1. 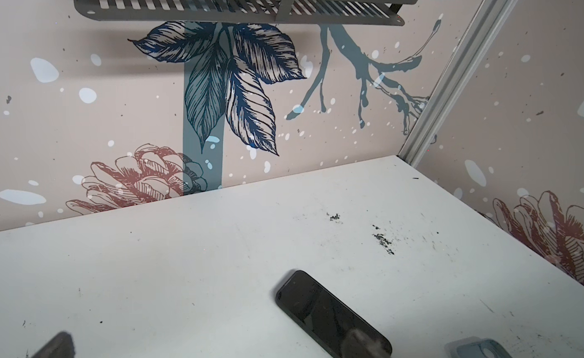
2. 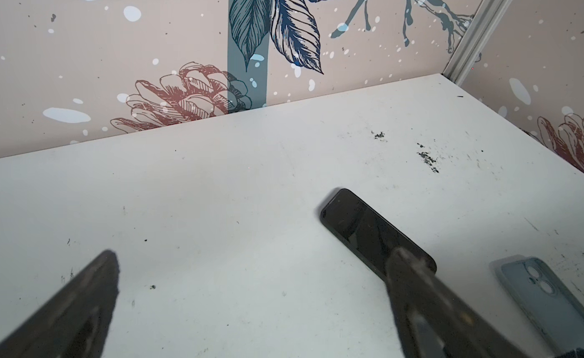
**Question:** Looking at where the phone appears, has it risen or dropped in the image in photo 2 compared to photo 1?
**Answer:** risen

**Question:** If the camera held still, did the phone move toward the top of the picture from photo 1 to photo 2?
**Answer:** yes

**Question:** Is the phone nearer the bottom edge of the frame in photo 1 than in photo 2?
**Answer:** yes

